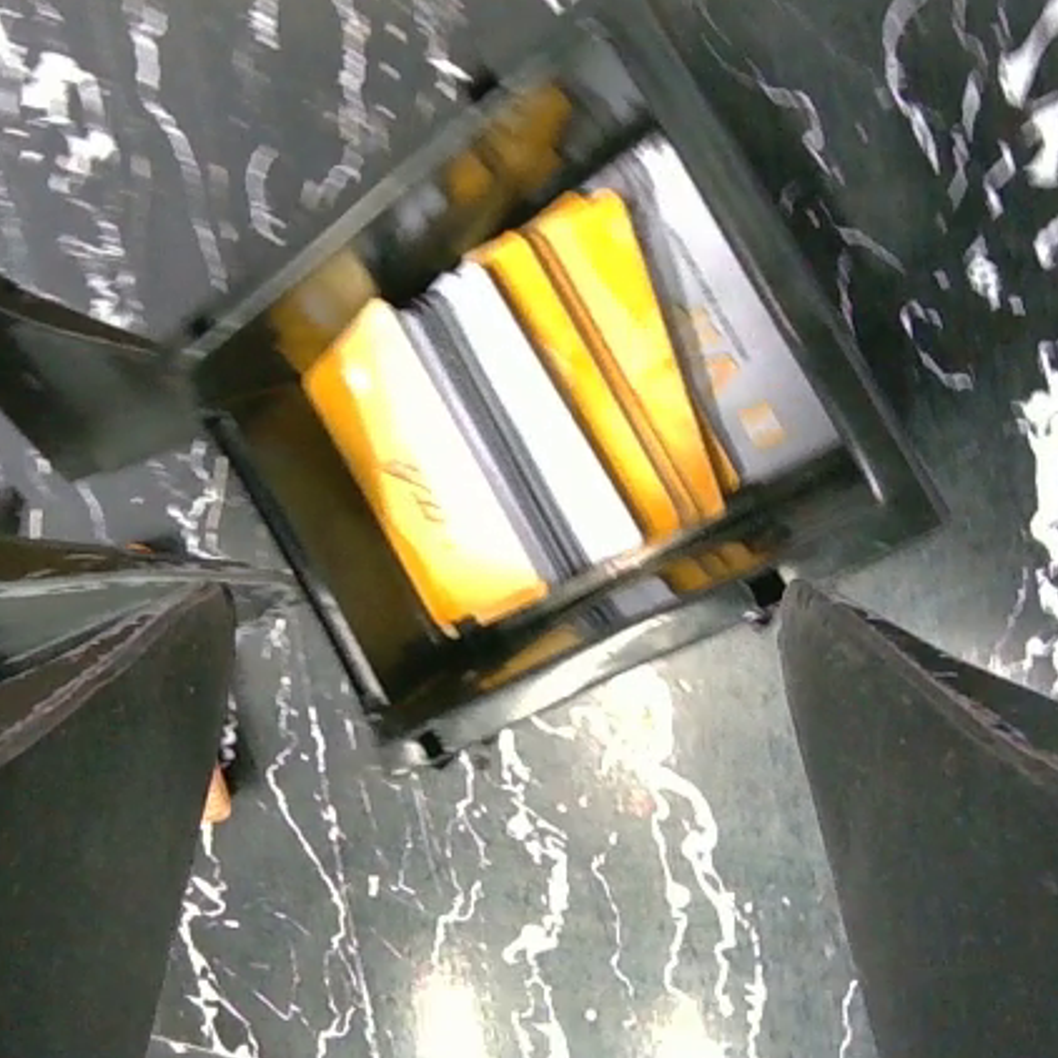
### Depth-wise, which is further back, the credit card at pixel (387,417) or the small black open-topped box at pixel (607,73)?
I'd go with the credit card.

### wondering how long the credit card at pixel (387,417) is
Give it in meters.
Looks like 0.09 m.

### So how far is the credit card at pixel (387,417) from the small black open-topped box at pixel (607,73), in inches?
roughly 4 in

